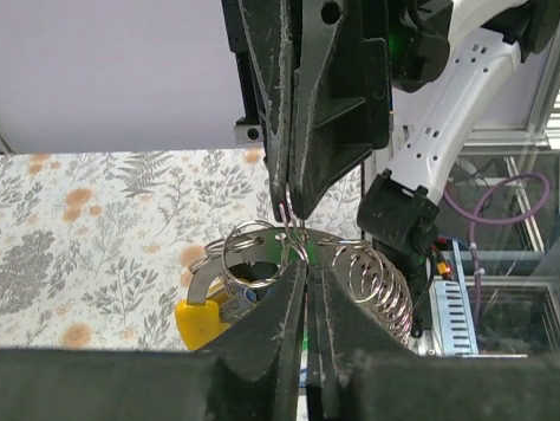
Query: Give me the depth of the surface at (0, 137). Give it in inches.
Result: 37.5 inches.
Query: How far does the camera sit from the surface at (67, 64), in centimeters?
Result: 81.8 centimeters.
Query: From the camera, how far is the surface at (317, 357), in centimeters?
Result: 7.5 centimeters.
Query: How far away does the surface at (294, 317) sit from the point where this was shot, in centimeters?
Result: 9.6 centimeters.
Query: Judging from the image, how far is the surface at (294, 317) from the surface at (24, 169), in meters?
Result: 0.920 meters.
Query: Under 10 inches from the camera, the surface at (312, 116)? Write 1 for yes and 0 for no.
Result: 1
